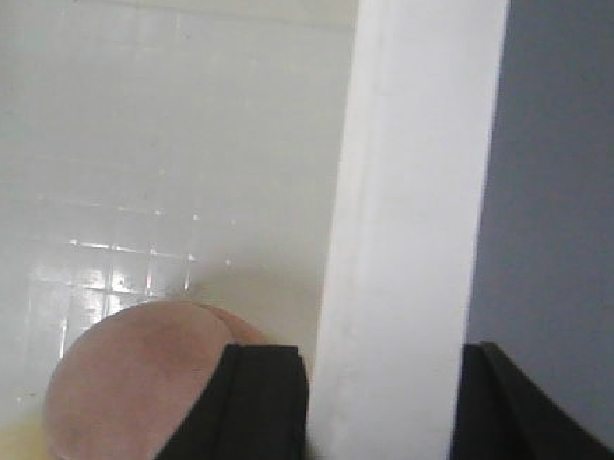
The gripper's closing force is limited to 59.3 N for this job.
Could you estimate how far the spot @ (136, 392) is from the camera? Measure in centimeters. -> 25.1 cm
Along the camera's optical axis, how much farther is the spot at (161, 284) than the spot at (425, 6)? Measure in centimeters. -> 20.7 cm
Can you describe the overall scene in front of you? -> A long pale object runs down the view and ends between two dark gripper fingers. To its left is a shiny, light tiled surface with a rounded pinkish object near the bottom, and to its right is a plain dark grey-blue area.
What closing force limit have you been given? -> 59.3 N
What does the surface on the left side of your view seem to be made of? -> It looks like glossy, light-coloured tiles with thin lines between them.
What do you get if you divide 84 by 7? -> 12
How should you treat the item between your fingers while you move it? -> Keep a steady, moderate grip and move slowly so it doesn't slip or knock against anything nearby.
